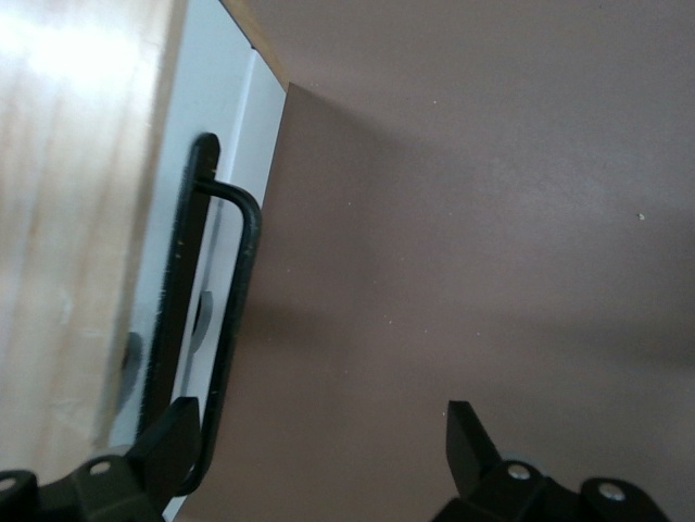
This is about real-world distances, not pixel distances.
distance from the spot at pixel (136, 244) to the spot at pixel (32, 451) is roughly 0.093 m
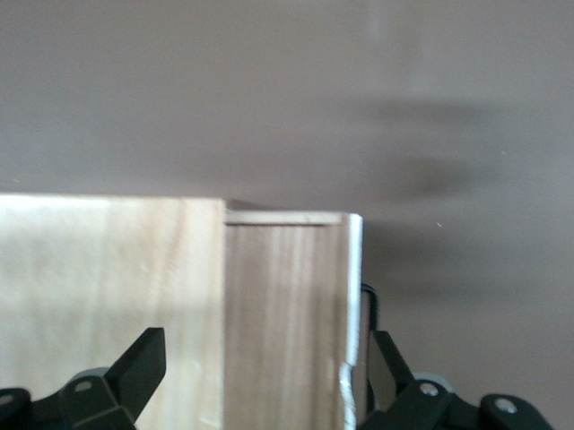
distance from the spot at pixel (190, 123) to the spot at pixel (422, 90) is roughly 0.342 m
